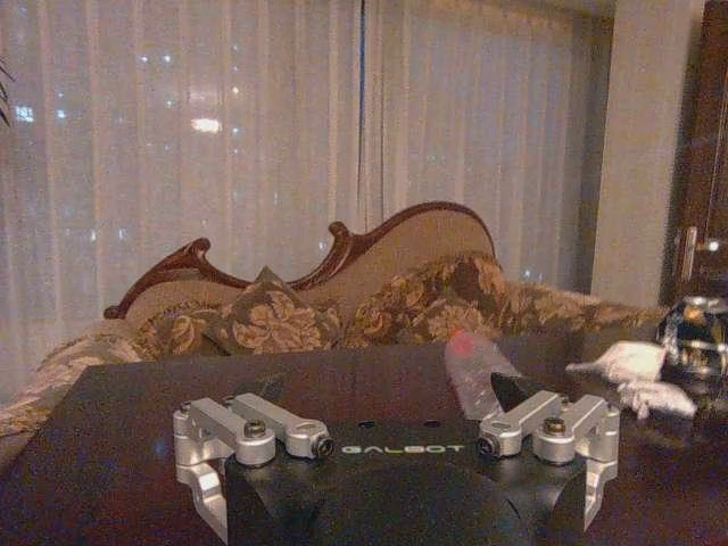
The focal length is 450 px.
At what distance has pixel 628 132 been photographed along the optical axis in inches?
97.02

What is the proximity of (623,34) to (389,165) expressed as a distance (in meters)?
1.478

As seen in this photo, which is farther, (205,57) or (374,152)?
(374,152)

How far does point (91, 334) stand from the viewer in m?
1.453

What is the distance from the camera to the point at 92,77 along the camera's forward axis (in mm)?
2102

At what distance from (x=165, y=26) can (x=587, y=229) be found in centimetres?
295.8

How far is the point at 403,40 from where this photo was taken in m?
2.641

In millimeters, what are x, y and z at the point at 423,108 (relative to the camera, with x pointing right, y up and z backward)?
(355, 1041, -2736)

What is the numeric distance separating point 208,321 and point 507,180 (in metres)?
2.238

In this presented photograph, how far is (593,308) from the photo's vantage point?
159.4 centimetres

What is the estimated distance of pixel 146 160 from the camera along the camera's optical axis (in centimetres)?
222.4

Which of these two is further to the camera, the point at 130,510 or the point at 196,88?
the point at 196,88

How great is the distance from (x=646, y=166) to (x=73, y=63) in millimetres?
2892

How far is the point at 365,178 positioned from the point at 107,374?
2.256 metres

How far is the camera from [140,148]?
2.209 metres

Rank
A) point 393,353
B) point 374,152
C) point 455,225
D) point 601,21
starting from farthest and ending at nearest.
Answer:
1. point 601,21
2. point 374,152
3. point 455,225
4. point 393,353

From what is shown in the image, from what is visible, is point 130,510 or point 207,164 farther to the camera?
point 207,164

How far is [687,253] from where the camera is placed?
2.165 metres

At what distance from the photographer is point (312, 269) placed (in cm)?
258.7

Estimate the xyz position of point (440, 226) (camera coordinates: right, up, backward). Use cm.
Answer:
(35.1, 24.4, -209.9)

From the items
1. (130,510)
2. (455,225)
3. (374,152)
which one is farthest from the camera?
(374,152)

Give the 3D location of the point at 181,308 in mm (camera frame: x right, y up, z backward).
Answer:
(-643, -104, -1564)

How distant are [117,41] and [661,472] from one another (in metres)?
2.598
